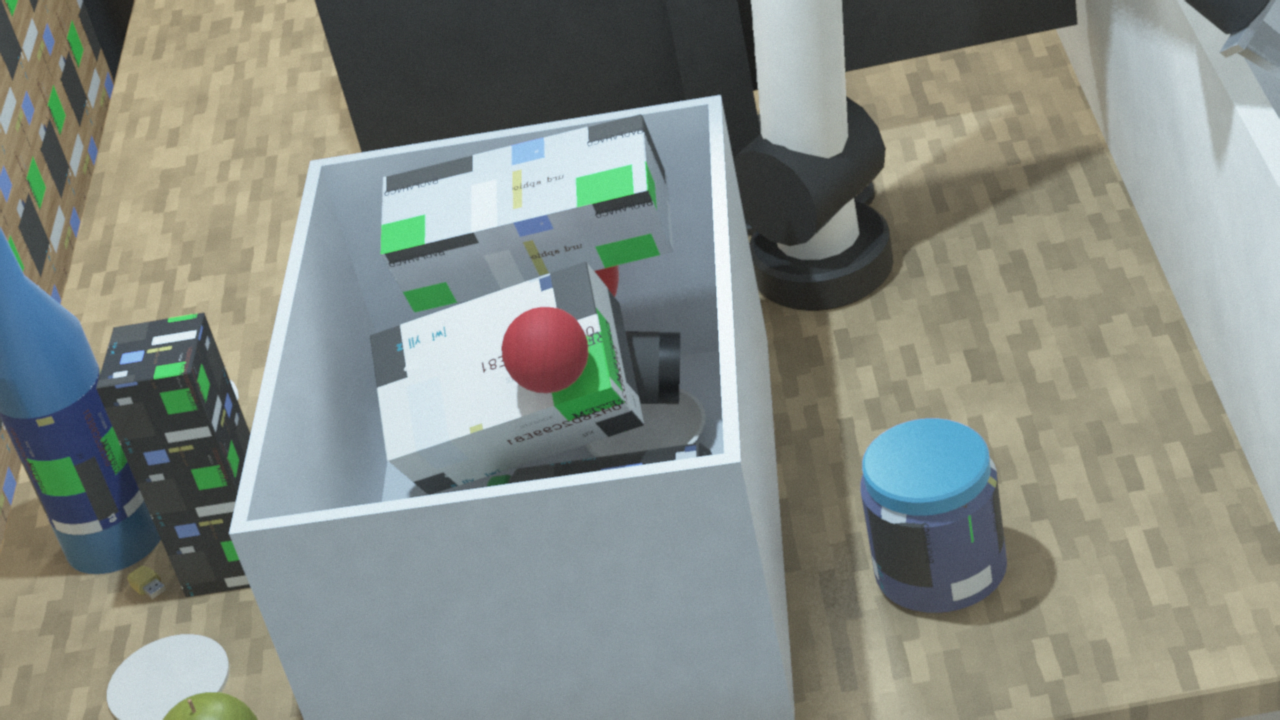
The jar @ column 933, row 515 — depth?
4.6 ft
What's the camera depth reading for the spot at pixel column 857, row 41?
5.9 ft
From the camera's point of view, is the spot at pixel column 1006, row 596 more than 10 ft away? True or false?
False
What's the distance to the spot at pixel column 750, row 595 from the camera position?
4.3 ft
